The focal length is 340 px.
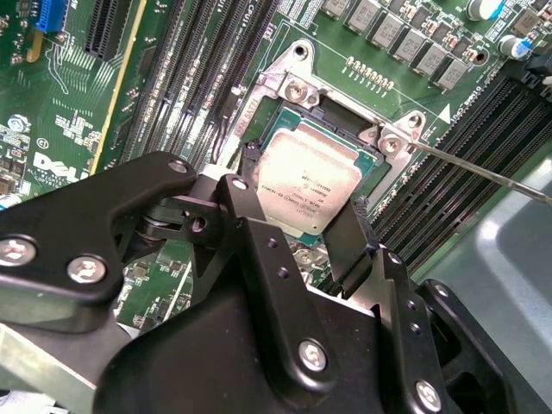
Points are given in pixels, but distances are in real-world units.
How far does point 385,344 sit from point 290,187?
0.079m

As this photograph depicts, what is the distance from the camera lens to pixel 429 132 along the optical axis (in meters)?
0.146

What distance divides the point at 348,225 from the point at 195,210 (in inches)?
2.65

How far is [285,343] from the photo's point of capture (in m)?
0.063

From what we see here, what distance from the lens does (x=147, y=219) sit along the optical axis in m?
0.102

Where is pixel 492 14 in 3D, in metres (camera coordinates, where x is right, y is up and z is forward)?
(0.075, 0.065, 0.116)

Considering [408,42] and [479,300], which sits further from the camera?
[479,300]

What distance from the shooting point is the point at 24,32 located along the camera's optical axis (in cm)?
11.4

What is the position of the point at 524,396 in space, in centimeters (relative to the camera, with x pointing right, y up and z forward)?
(6.4, -4.9, 8.6)

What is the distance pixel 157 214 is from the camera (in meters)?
0.101

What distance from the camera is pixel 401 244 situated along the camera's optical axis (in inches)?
6.93

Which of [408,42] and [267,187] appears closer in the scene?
[408,42]

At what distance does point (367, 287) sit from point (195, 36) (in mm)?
110

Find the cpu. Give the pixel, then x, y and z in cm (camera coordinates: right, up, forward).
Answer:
(310, 184), at (1.5, 0.9, 14.6)

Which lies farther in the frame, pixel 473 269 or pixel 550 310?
pixel 473 269

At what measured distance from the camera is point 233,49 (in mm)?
130

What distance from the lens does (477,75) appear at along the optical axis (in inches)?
5.28

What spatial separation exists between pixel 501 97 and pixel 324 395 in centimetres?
13.7
